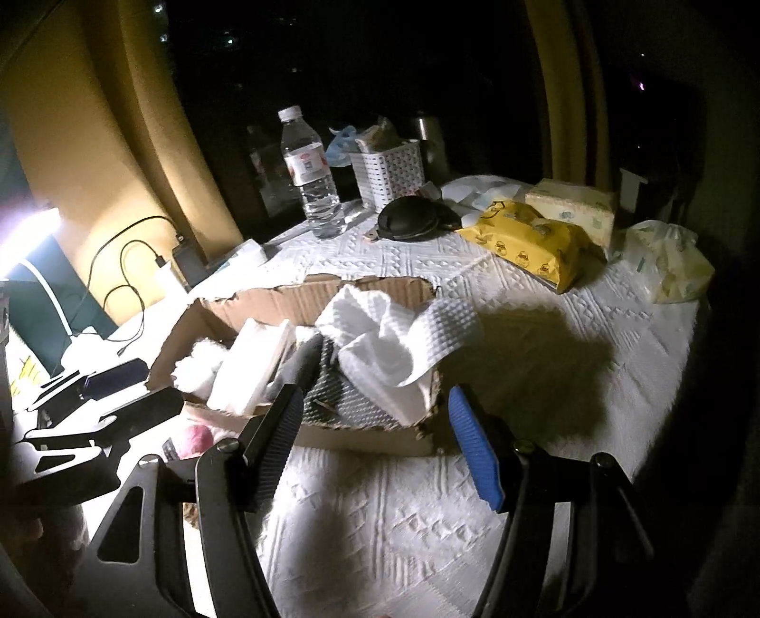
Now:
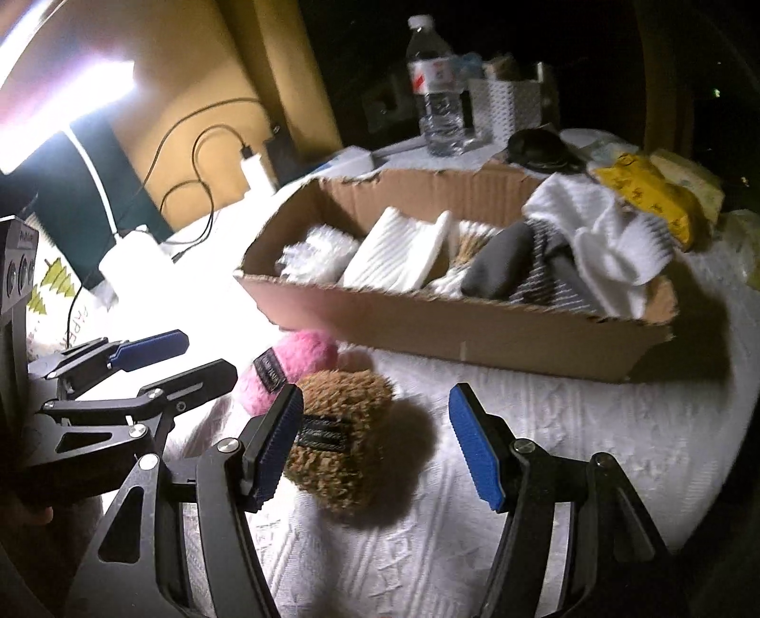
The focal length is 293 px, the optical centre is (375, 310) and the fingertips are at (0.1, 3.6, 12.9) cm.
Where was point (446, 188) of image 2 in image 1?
[283, 300]
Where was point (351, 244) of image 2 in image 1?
[222, 353]
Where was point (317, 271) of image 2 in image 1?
[198, 381]
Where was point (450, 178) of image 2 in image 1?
[283, 292]
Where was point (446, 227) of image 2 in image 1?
[285, 334]
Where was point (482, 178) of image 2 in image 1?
[307, 289]
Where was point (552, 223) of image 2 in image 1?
[334, 336]
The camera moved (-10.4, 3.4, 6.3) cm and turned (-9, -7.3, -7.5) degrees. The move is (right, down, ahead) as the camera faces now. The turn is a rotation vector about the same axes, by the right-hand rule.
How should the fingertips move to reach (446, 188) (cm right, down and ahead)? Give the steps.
Same point in image 1: (283, 300)
Lens distortion: too large to triangulate
Estimated depth ~ 21.1 cm
Right of the camera ~ 5.5 cm
Down from the camera ~ -9.5 cm
From the fingertips = (right, down, depth) - fingertips = (5.5, -9.5, 21.1) - (0.1, 3.6, 12.9) = (5.4, -13.1, 8.2) cm
If I closed now, would that point be between the fingertips? no
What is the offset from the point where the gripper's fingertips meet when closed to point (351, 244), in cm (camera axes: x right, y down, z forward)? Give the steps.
Same point in image 1: (222, 353)
Lens distortion: too large to triangulate
Estimated depth ~ 22.3 cm
Right of the camera = (x - centre x) * depth / focal length = (351 - 375) * 22.3 / 293 = -1.8 cm
Down from the camera = (y - centre y) * depth / focal length = (244 - 310) * 22.3 / 293 = -5.0 cm
From the fingertips = (right, down, depth) - fingertips = (-1.8, -5.0, 22.3) - (0.1, 3.6, 12.9) = (-1.9, -8.6, 9.4) cm
If I closed now, would that point be between the fingertips? no
